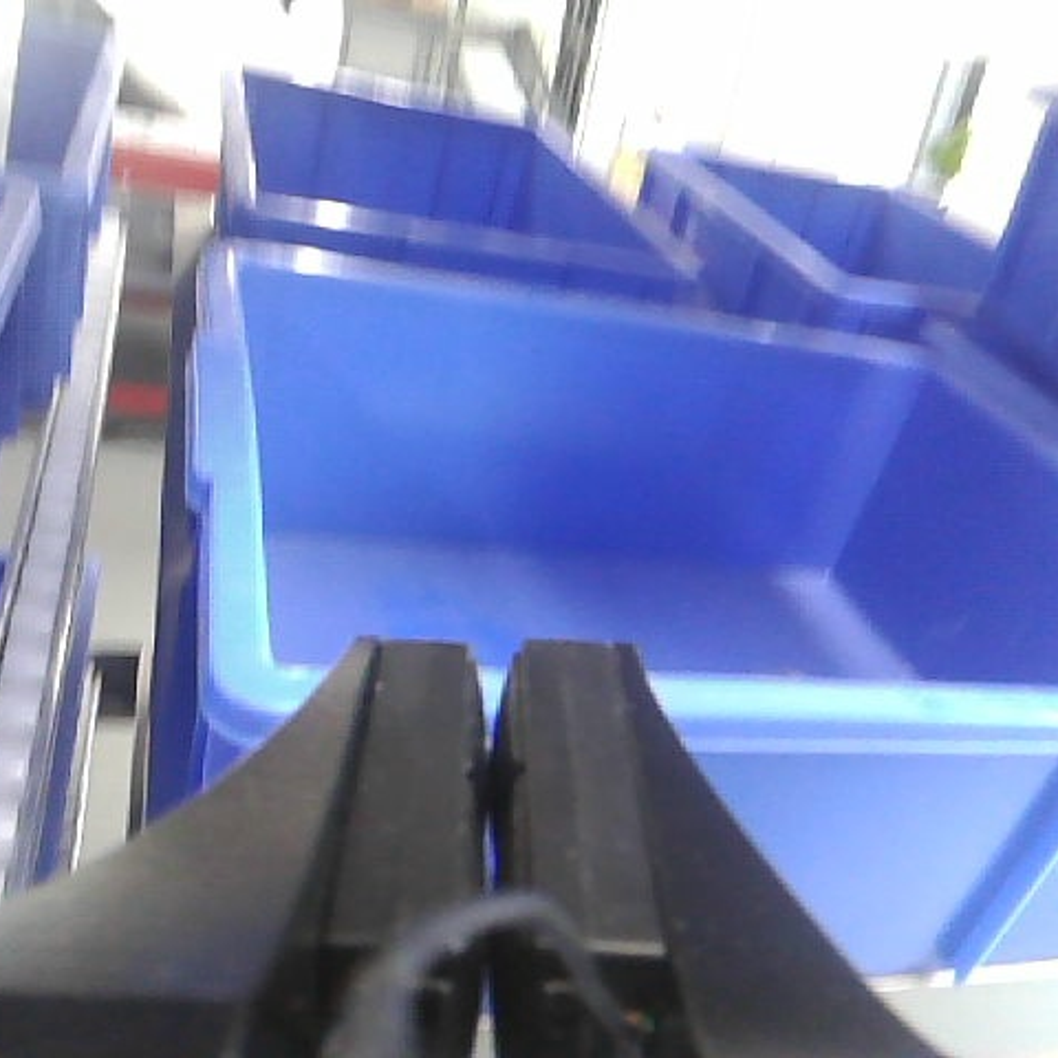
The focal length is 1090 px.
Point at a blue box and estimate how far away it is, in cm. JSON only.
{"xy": [347, 170], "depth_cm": 108.5}
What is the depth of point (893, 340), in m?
0.896
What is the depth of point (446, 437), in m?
0.640
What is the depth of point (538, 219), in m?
1.069
